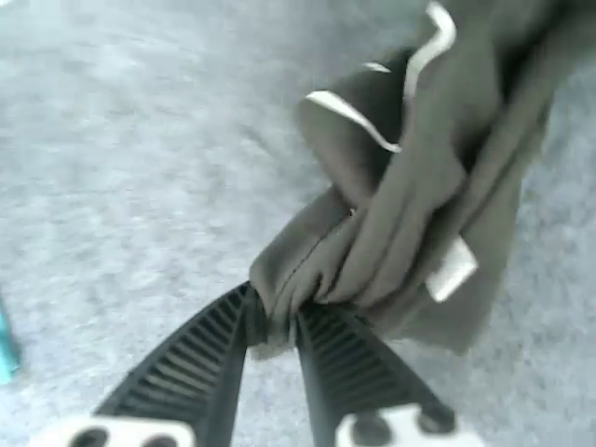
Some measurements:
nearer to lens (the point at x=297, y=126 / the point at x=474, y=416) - the point at x=297, y=126
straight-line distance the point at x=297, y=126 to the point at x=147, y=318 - 0.123 meters
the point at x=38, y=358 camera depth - 0.221 meters
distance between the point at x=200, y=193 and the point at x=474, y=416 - 0.188 meters
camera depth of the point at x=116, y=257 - 0.204 meters
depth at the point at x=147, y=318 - 0.214 meters
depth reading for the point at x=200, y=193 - 0.194 meters
